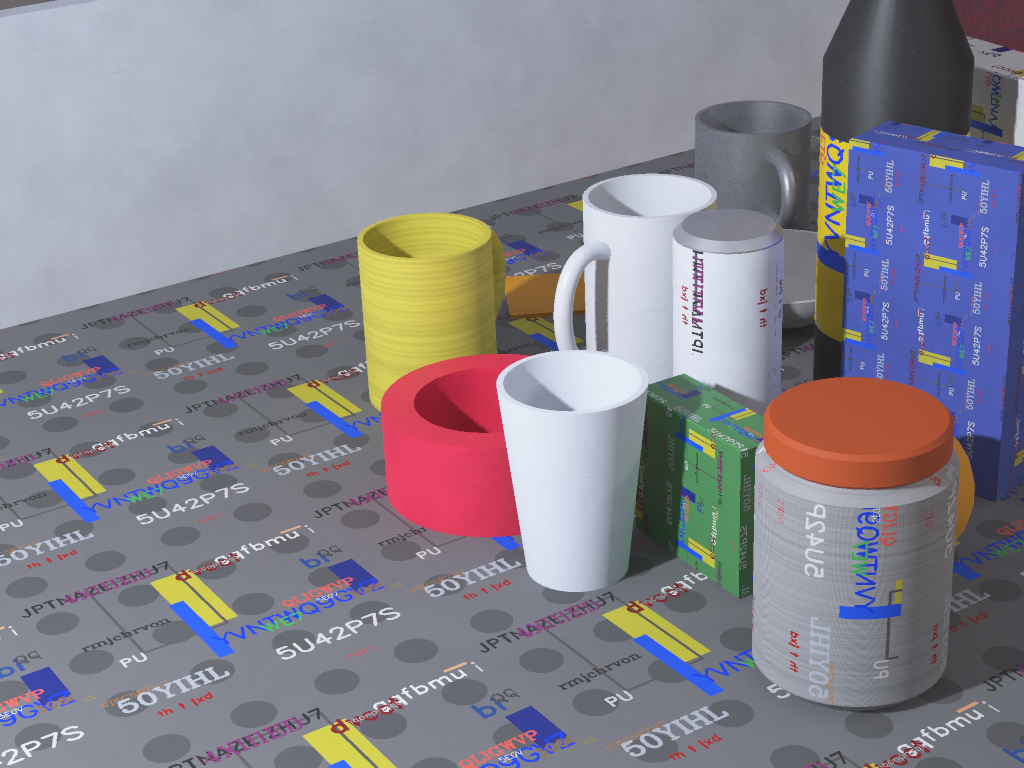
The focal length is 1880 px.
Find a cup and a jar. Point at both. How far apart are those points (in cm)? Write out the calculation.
Cup: pixel (574, 462), depth ≈ 82.0 cm
Jar: pixel (854, 542), depth ≈ 72.5 cm
Difference in the image plane ≈ 10.8 cm
Depth difference = 82.0 - 72.5 = 9.5 cm
Total distance = √(difference in the image plane² + depth difference²) = √(10.8² + 9.5²) = 14.4 cm
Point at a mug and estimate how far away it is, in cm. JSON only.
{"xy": [757, 158], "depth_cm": 121.5}
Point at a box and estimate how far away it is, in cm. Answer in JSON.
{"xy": [941, 283], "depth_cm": 89.4}
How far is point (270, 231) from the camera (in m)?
1.37
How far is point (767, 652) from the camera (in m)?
0.77
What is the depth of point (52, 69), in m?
1.24
